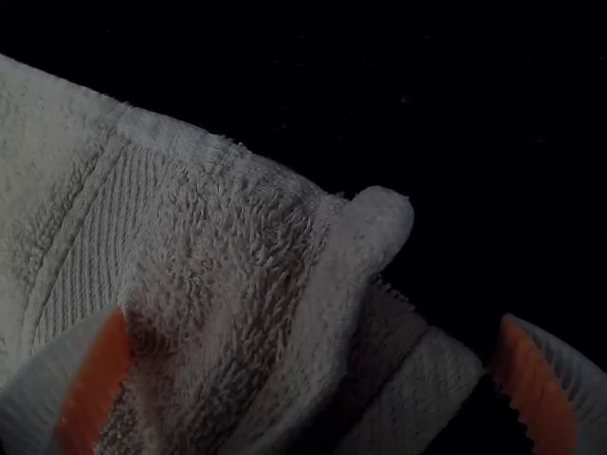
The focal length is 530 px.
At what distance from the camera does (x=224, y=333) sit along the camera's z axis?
0.12 metres

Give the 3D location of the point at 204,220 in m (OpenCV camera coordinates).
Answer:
(-0.026, -0.004, 0.129)

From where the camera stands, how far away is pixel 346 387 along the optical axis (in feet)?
0.37

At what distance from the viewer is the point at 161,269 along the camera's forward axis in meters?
0.13

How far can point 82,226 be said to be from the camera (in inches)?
5.38

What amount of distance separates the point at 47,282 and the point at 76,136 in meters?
0.04

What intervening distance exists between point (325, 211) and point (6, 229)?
10.2 centimetres

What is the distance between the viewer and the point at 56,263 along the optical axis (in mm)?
136

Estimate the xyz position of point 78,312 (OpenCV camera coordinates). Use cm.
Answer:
(-6.5, 2.1, 13.2)

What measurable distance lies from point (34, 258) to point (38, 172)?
0.03 meters

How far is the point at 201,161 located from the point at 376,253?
51mm

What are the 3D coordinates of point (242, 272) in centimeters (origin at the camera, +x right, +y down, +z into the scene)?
(-1.6, 0.8, 12.4)

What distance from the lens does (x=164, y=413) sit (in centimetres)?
12.1

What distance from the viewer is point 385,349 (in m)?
0.12

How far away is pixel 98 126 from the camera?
0.14 m

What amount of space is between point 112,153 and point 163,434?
0.258 ft

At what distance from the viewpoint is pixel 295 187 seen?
12.6cm
